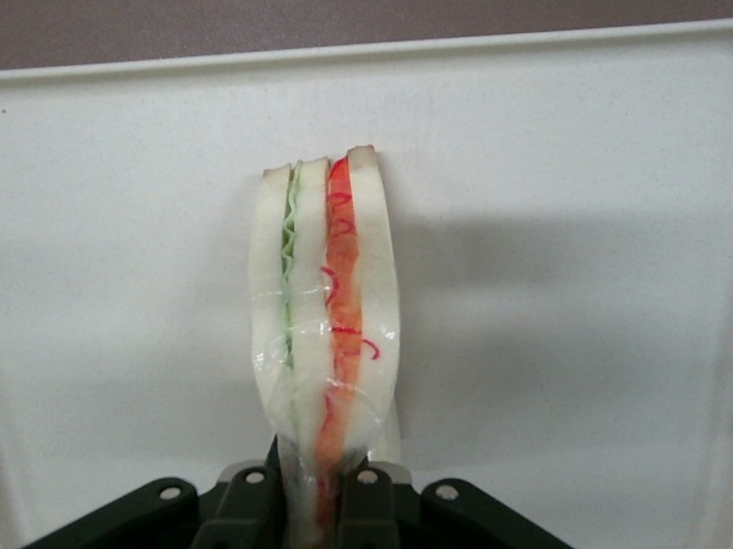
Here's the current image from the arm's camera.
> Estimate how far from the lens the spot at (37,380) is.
approximately 9.0 inches
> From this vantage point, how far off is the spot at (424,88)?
approximately 7.6 inches
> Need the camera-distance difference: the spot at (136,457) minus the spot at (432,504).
approximately 5.2 inches
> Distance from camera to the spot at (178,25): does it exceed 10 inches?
nope
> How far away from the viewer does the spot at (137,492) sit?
approximately 4.3 inches
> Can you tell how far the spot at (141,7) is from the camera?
approximately 7.4 inches
